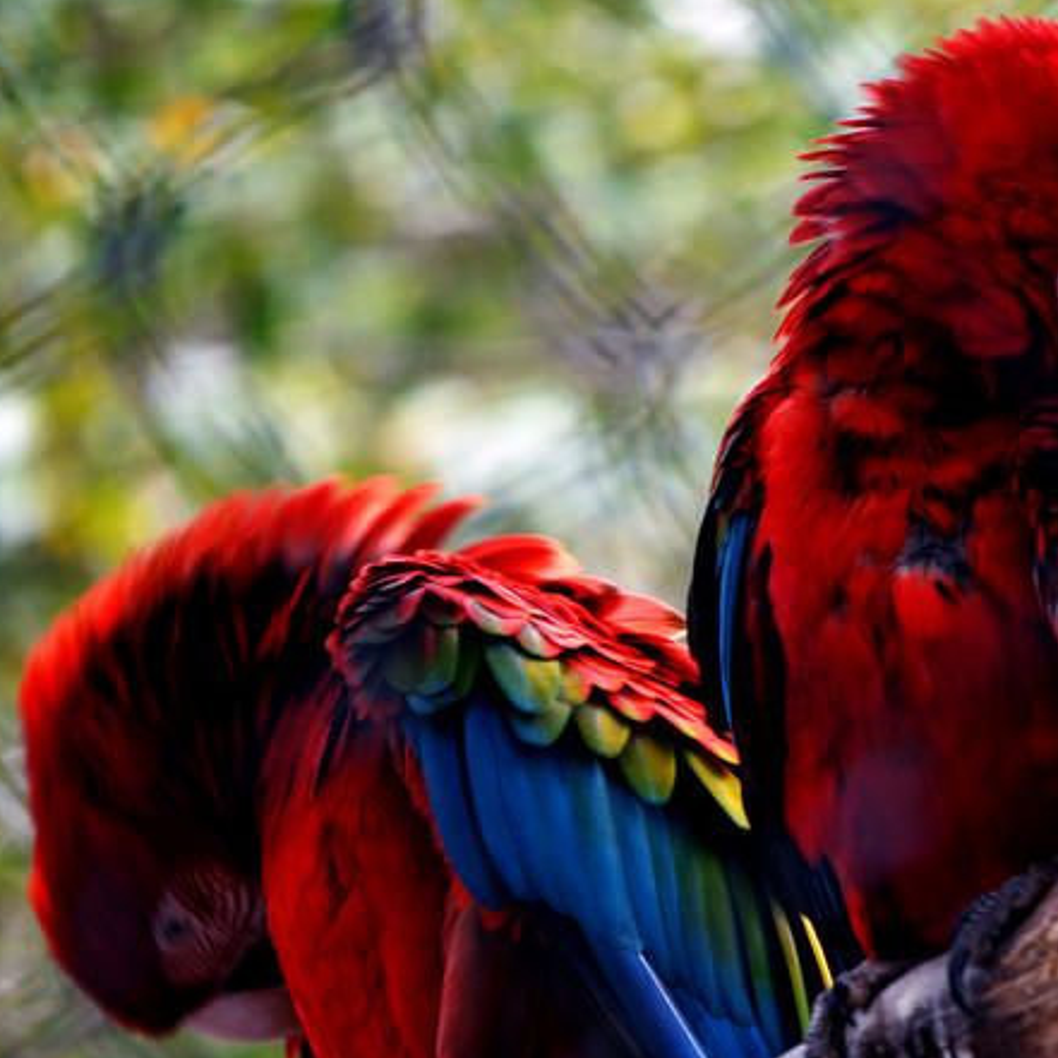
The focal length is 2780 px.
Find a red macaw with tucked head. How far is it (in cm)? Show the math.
Location: (409, 836)
Edge pixels: (56, 627), (776, 1052)
Size in pixels = √((776 - 56)² + (1052 - 627)²) = 836 px
Real size ≈ 28.8 cm
Depth = focal length · real size / size in pixels = 2780 · 28.8 / 836 = 95.8 cm
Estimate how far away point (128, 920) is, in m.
1.028
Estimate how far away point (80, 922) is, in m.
1.028
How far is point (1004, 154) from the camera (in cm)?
86.1
